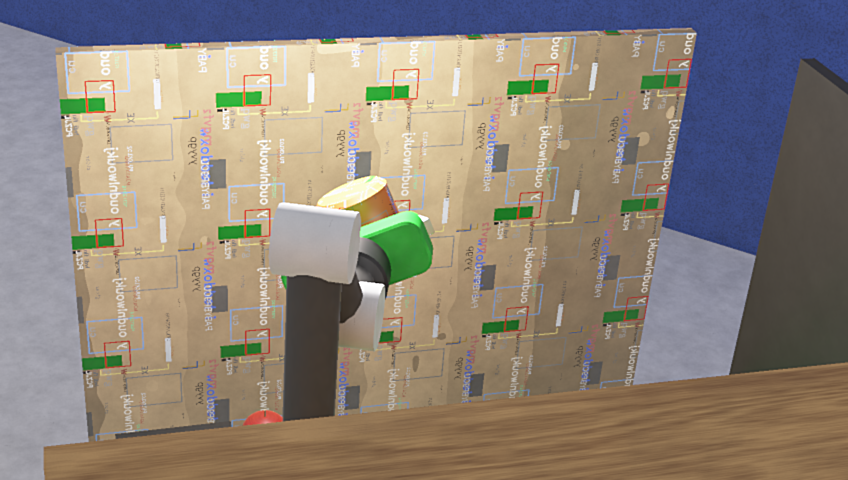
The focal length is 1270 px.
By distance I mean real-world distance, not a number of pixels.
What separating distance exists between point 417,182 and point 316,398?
2.759 feet

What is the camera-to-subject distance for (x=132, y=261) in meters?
1.878

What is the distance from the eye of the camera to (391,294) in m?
2.024

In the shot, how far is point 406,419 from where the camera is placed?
0.813 m

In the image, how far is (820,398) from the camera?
885mm

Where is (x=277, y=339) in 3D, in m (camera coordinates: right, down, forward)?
(-0.232, 0.158, 2.013)

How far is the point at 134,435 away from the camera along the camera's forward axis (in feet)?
5.203

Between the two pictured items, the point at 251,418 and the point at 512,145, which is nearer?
the point at 251,418

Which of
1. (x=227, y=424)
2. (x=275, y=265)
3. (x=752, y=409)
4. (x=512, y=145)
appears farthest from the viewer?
(x=512, y=145)

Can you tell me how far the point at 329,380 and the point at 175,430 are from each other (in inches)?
21.14

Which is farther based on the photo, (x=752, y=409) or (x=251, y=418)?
(x=251, y=418)

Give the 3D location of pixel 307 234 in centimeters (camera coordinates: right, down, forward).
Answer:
(-9.7, -0.5, 105.5)

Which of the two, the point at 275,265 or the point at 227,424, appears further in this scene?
the point at 227,424

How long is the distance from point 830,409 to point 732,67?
2777 mm

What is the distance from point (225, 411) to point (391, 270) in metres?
0.860

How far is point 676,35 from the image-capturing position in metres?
1.915

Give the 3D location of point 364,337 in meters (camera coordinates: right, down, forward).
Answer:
(-0.054, 0.088, 1.148)

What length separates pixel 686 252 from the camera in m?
3.736

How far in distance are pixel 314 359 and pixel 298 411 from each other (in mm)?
57

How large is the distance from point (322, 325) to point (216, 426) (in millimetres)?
569

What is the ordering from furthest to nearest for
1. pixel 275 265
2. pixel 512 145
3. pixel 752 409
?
pixel 512 145
pixel 275 265
pixel 752 409

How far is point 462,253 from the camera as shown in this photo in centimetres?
201.8

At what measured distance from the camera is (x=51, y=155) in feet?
13.153
